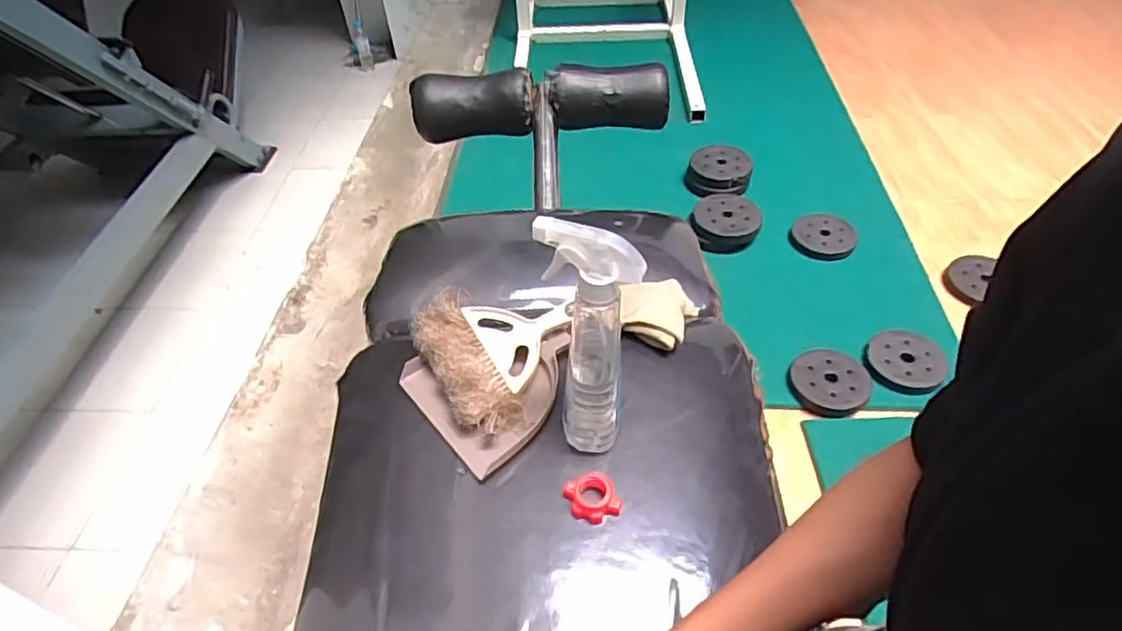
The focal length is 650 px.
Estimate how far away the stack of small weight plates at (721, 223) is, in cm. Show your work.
Edges: (689, 221), (763, 221)
Physical span ≈ 20.7 cm
Span in the image = 763 - 689 = 74 px
Depth = focal length * physical span / span in the image = 650 * 20.7 / 74 = 181.8 cm
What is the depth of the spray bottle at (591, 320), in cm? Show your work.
Edges: (567, 220), (606, 452)
Physical span ≈ 20.0 cm
Span in the image = sqrt((606 - 567)^2 + (452 - 220)^2) = 235 px
Depth = focal length * physical span / span in the image = 650 * 20.0 / 235 = 55.3 cm
